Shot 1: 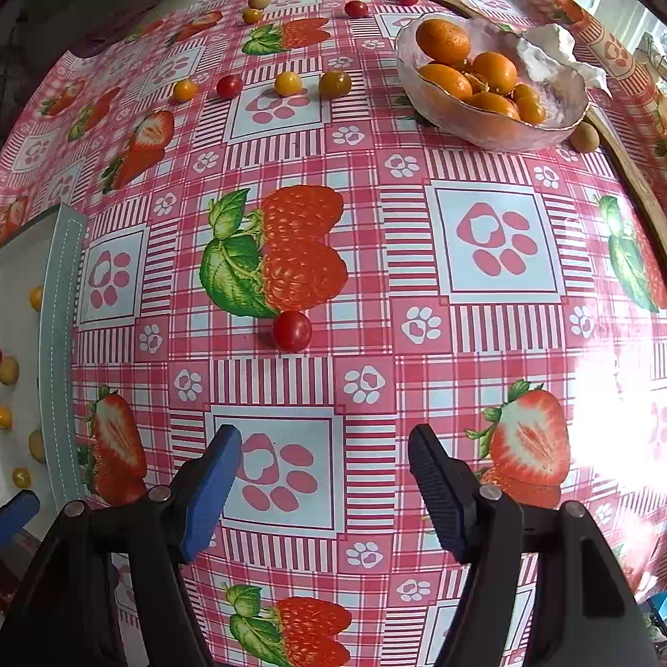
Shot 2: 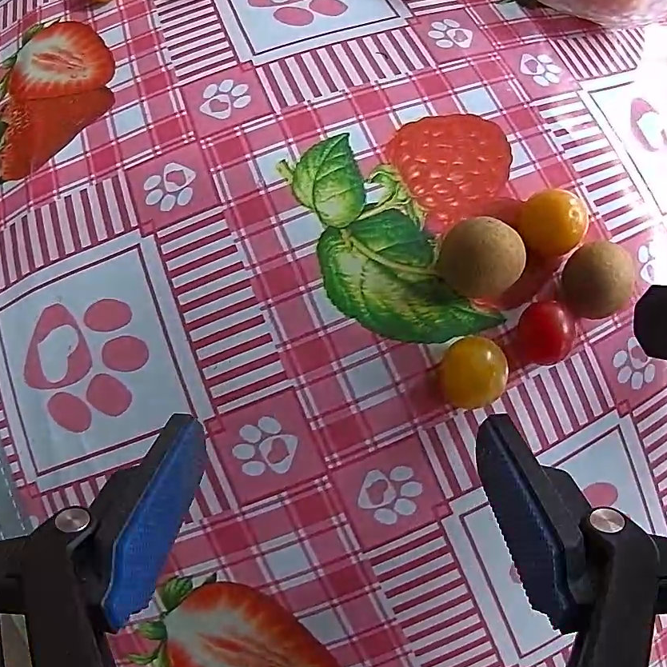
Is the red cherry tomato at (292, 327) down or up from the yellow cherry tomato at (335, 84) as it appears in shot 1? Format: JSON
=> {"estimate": "down"}
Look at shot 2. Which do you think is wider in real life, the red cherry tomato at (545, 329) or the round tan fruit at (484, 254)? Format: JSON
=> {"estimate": "round tan fruit"}
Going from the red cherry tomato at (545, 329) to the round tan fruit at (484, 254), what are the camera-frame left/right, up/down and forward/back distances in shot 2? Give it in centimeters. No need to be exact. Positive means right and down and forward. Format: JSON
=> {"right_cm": -2, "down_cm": -2, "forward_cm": 0}
